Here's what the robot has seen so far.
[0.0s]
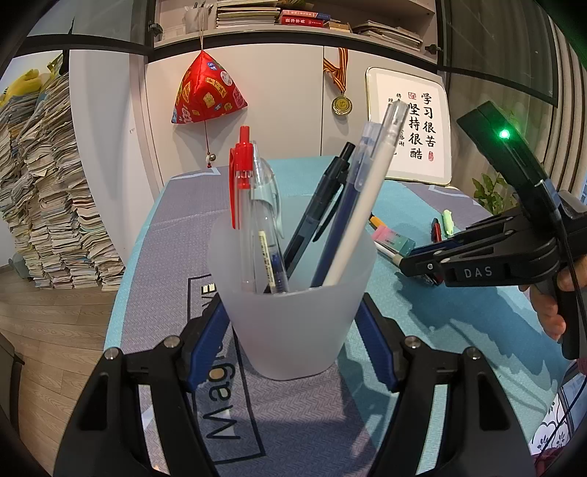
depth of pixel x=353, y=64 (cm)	52
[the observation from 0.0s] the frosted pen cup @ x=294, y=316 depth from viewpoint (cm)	8
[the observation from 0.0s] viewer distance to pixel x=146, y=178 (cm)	53
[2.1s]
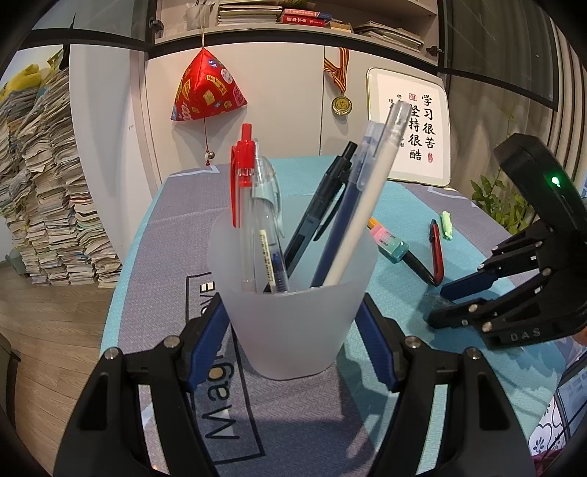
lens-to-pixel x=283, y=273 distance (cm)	11
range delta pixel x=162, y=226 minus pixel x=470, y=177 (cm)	-43
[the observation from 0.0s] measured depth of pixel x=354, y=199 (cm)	9
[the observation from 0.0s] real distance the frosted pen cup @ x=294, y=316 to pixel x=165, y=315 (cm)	14
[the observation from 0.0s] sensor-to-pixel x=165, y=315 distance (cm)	16
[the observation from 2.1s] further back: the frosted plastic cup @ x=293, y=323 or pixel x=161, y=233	pixel x=161, y=233
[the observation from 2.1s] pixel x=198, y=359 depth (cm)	7
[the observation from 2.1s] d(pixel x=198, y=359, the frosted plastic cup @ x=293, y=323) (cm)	4
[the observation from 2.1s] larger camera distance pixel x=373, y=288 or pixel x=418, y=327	pixel x=373, y=288
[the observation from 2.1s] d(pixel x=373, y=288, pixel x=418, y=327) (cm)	6
